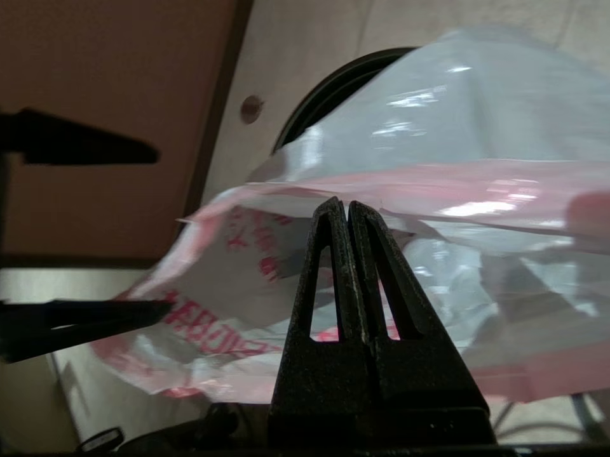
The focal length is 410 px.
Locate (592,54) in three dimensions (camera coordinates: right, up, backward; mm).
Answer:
(341, 206, -476)

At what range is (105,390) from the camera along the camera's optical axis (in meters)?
1.145

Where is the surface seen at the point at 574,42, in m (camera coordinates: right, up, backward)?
(0.327, 0.226, -0.488)

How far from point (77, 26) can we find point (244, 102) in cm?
32.2

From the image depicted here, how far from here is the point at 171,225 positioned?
0.879m

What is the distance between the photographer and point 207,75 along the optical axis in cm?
82.4

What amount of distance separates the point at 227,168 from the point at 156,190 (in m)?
0.148

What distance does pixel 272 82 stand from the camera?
2.647ft

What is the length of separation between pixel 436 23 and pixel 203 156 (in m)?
0.519

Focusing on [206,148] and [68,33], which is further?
[206,148]

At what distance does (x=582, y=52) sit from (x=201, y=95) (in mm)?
645

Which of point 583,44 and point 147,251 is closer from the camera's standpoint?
point 583,44

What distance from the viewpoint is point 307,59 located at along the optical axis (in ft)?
2.473

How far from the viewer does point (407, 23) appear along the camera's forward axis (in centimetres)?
63.2

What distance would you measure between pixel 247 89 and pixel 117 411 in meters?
0.891

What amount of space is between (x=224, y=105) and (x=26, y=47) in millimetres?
379

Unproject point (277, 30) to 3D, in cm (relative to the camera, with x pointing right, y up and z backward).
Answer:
(-5.5, 39.2, -81.1)

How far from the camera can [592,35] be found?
477 mm

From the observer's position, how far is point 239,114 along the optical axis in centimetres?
85.8

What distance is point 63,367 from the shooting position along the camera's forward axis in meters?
1.304
